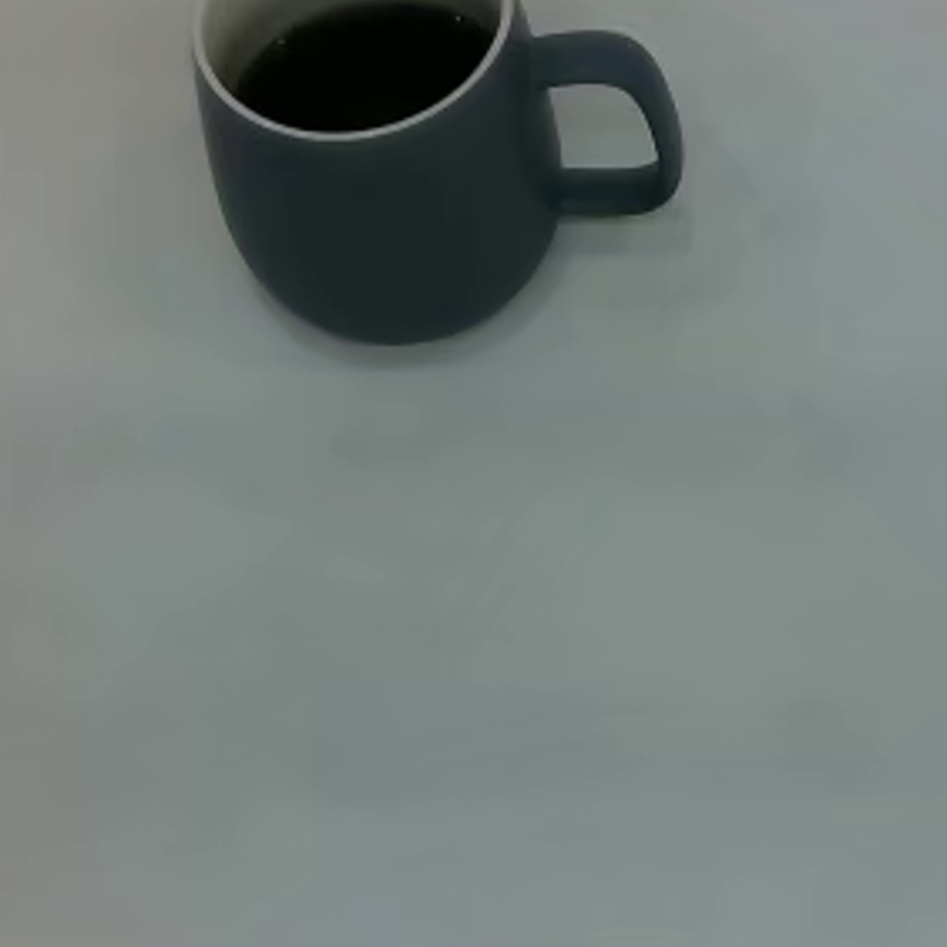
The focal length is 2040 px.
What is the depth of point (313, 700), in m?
0.54
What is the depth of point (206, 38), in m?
0.54
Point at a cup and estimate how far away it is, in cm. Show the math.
Pixel: (381, 193)
Edges: (225, 224), (526, 28)
Apparent span = sqrt((526 - 225)**2 + (224 - 28)**2) = 359 px
Real span ~ 10.2 cm
Distance = focal length * real span / apparent span = 2040 * 10.2 / 359 = 58.0 cm
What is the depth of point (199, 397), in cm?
58.1
